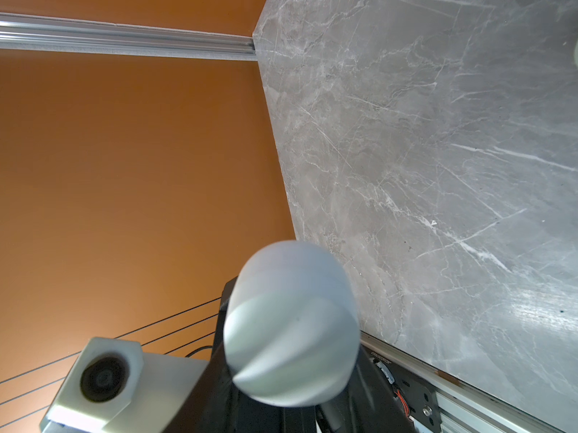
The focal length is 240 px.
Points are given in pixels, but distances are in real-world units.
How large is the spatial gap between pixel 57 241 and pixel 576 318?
2.576 feet

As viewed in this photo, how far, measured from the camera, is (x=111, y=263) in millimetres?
544

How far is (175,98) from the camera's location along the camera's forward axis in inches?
24.41

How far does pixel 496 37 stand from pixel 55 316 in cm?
79.5

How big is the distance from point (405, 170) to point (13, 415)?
795mm

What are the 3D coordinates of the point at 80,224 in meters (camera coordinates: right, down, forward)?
(-0.447, 0.016, 0.525)

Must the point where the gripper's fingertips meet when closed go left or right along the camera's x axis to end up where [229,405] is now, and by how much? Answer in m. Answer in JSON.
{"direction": "left", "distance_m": 0.019}

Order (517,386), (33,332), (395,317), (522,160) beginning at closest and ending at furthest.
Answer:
(522,160) → (517,386) → (395,317) → (33,332)

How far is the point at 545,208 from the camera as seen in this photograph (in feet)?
0.693

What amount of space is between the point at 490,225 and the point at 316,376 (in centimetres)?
27.5

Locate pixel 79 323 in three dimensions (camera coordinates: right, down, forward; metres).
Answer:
(-0.435, 0.207, 0.515)

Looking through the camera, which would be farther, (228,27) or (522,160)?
(228,27)

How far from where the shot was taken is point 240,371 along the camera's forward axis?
0.070m

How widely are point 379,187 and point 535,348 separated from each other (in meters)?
0.233

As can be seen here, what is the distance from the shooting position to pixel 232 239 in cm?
65.3

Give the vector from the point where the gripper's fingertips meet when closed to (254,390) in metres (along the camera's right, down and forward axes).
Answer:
(-0.009, -0.002, -0.026)

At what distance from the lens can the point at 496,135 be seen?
0.230 m

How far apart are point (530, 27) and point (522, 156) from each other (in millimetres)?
97

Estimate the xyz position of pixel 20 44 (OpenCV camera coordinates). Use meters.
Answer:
(-0.548, -0.331, 0.491)

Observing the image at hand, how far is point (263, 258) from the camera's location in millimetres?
74

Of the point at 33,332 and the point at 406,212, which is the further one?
the point at 33,332

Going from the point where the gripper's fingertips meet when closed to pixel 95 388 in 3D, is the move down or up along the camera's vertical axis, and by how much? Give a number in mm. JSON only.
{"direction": "down", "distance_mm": 38}

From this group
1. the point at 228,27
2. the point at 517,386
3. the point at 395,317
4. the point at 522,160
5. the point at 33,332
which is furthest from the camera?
the point at 228,27

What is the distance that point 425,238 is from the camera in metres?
0.320

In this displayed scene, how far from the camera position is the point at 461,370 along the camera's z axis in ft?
1.037

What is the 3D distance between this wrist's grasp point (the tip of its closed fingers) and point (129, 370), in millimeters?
109
